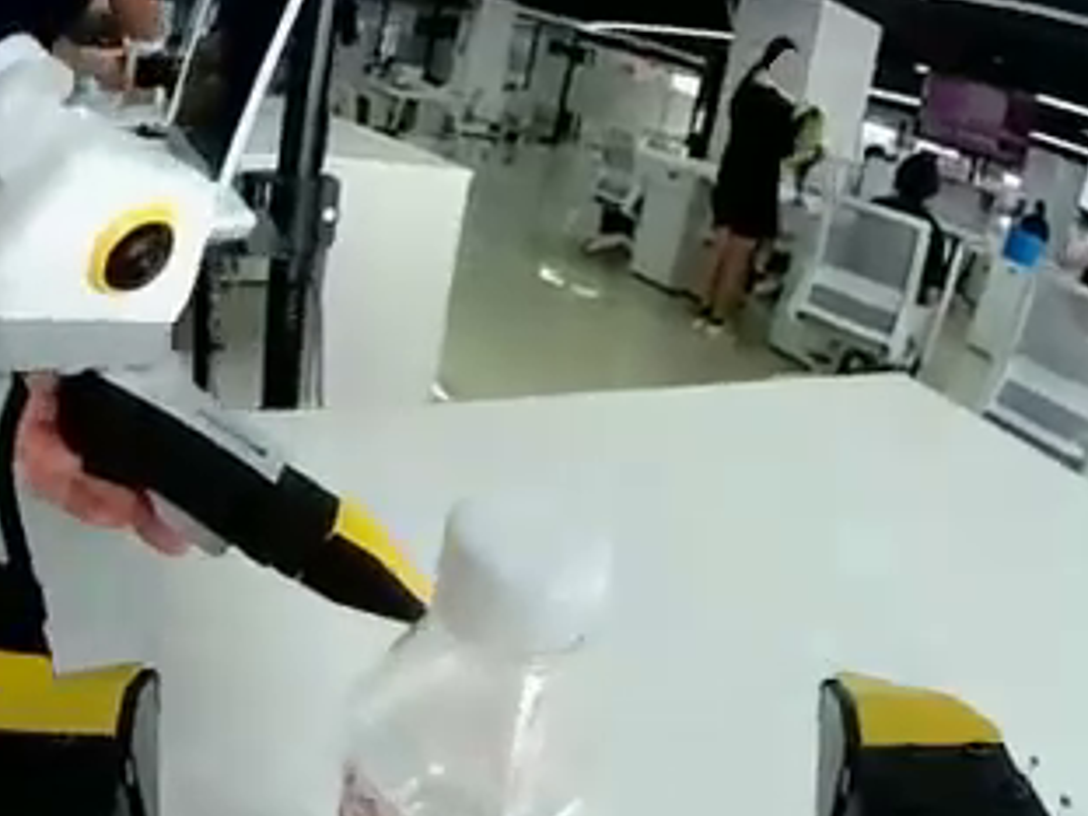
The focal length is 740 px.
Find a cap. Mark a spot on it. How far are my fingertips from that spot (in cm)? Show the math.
Where the fingertips would meet: pixel (540, 664), depth: about 12.8 cm
Cap: pixel (526, 569), depth: about 12.4 cm
Ahead = object depth - fingertip depth = 12.4 - 12.8 = -0.4 cm
Right of the fingertips: about -0.3 cm
Down from the fingertips: about -2.0 cm
Total distance = sqrt(ahead^2 + right^2 + down^2) = sqrt((-0.4)^2 + (-0.3)^2 + (-2.0)^2) = 2.1 cm
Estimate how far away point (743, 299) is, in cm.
346.4
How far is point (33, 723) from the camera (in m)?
0.080
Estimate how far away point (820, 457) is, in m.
0.624
